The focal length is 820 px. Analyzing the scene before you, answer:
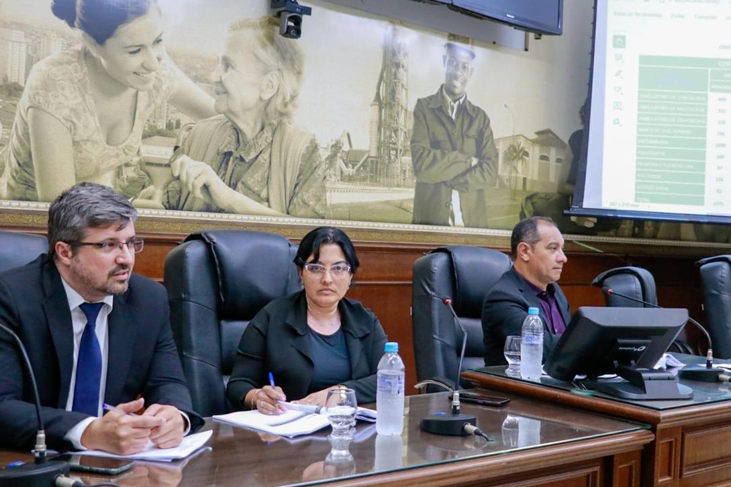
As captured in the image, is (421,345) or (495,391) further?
(421,345)

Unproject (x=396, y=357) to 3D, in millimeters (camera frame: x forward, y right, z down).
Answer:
(1902, 71, 265)

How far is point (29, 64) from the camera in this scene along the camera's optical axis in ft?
10.4

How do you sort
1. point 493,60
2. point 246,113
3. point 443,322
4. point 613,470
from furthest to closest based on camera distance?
point 493,60
point 246,113
point 443,322
point 613,470

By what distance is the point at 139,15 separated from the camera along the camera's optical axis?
3.42 meters

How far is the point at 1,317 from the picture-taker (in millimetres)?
1789

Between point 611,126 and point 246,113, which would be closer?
point 246,113

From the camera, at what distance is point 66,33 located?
128 inches

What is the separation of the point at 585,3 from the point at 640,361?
3509 millimetres

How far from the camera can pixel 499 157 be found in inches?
189

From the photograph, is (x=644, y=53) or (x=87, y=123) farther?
(x=644, y=53)

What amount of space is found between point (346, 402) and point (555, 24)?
3.70 m

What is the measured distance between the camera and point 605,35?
4854mm

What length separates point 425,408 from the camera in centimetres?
209

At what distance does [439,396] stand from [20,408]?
1126 millimetres

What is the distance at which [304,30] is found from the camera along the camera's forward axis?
398 cm

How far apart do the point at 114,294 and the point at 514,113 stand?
343 cm

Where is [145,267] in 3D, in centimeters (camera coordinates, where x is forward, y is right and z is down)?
(350, -94, 10)

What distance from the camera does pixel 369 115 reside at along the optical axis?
423 cm

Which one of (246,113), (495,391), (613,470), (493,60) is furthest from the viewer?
(493,60)

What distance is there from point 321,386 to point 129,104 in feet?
5.39

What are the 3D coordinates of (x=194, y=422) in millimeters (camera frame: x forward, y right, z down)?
(1795, -375, 392)

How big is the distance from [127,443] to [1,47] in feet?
7.05
